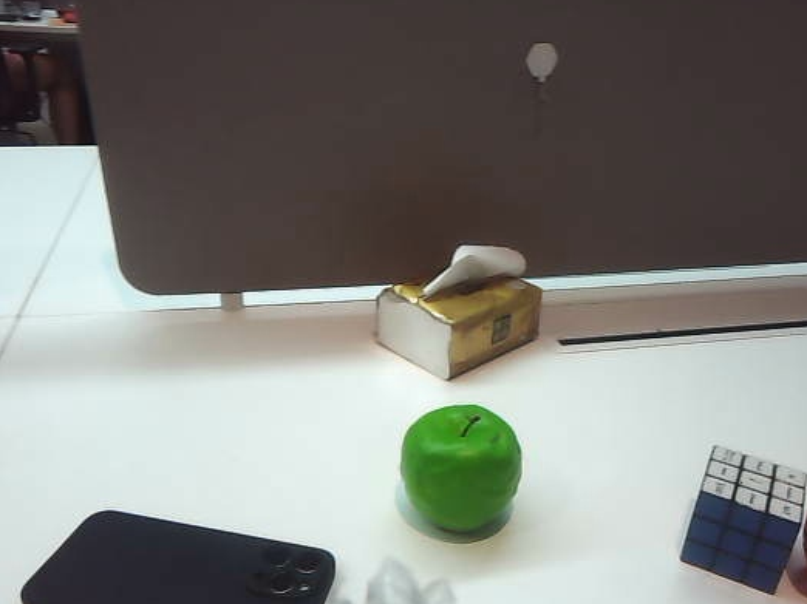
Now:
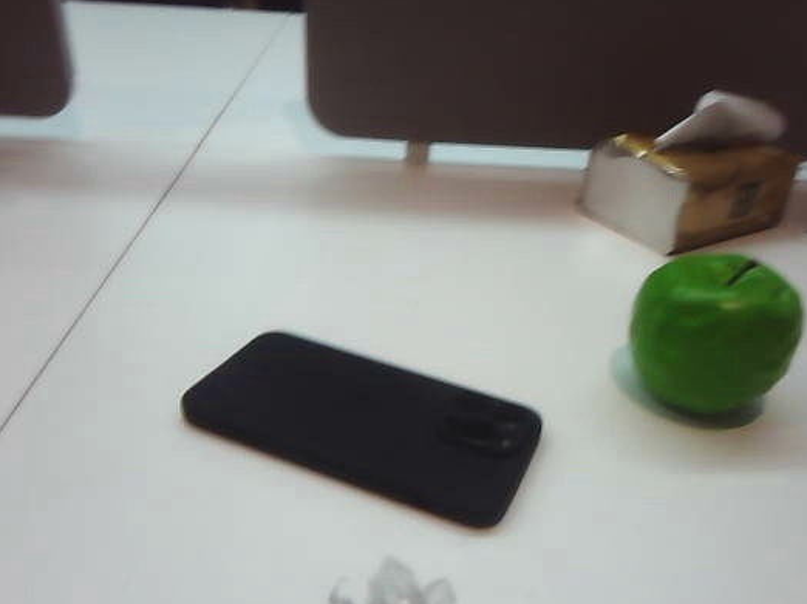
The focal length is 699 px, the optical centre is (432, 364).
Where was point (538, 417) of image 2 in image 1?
[332, 559]
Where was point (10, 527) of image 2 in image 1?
out of view
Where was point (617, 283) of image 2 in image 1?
[404, 413]
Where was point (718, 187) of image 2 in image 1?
[476, 324]
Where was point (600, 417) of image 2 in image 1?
[385, 546]
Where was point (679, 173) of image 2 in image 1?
[443, 318]
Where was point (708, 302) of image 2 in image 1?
[447, 452]
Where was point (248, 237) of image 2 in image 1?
[74, 411]
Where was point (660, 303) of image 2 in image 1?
[416, 454]
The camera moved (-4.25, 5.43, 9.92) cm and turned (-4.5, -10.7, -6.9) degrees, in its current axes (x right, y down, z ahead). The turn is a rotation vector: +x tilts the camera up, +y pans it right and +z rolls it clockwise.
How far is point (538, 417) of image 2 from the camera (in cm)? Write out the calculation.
Match in image 1: (332, 559)
Lens distortion: small
Corrected for the turn = (332, 559) rotated by (4.5, 10.7, 6.9) degrees = (445, 494)
Shift in x = 445 − 538 = -93 px
Pixels from centre = 445 − 432 = 13 px
Depth = (focal length × move right − pixels from centre × move ahead) ÷ shift = (699 × (-4.25) − 13 × 9.92) ÷ (-93) = (-2970.75 − 128.96) ÷ (-93) = -3099.71 ÷ (-93) = 33.3 cm
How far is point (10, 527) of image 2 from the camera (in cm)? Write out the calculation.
Match in image 1: out of view, so can't triangulate
Estimated depth ≈ 27.6 cm
